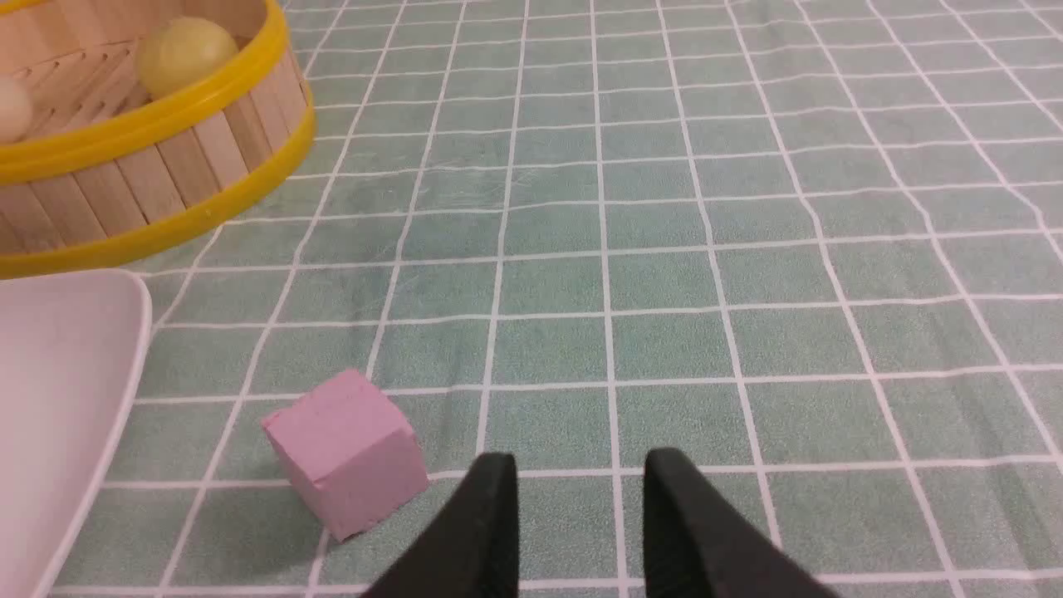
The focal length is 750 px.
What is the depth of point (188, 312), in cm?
34.0
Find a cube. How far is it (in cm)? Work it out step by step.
Pixel: (344, 453)
Endpoints: (311, 390), (389, 514)
Size in the image = √((389 - 311)² + (514 - 390)²) = 146 px
Physical size ≈ 4.8 cm
Distance = focal length × physical size / size in the image = 750 × 4.8 / 146 = 24.7 cm
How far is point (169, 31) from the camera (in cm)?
41.5
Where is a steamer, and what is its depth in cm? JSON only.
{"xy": [149, 183], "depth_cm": 35.7}
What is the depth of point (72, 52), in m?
0.496
